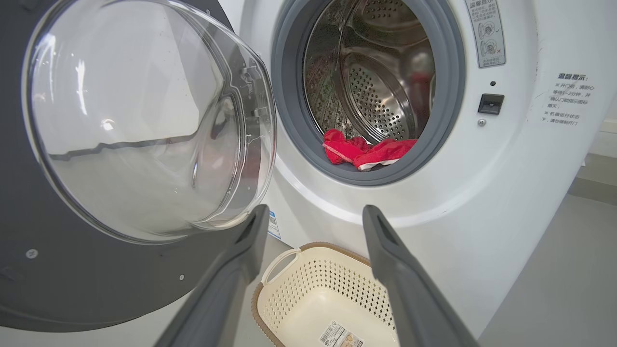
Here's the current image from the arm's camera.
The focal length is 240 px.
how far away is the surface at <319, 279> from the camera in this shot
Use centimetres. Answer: 60.1cm
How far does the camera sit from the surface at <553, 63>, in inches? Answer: 8.1in
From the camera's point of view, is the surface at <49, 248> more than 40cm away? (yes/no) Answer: no
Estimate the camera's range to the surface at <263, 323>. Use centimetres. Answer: 40.8cm
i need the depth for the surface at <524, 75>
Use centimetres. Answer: 23.1cm
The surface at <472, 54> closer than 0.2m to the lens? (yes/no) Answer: no
